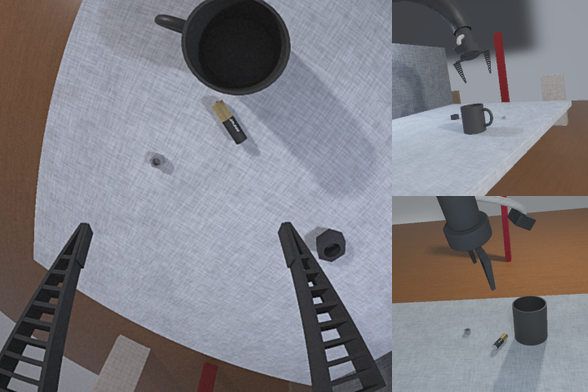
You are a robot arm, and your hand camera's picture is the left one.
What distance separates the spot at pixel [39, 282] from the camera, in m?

1.904 m.

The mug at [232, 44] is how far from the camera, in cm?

21.7 cm.

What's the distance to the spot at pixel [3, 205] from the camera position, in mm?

1492 mm.

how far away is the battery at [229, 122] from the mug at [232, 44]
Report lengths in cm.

8.3 cm.

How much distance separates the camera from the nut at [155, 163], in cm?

30.1 cm.

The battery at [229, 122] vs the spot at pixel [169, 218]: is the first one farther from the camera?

No.

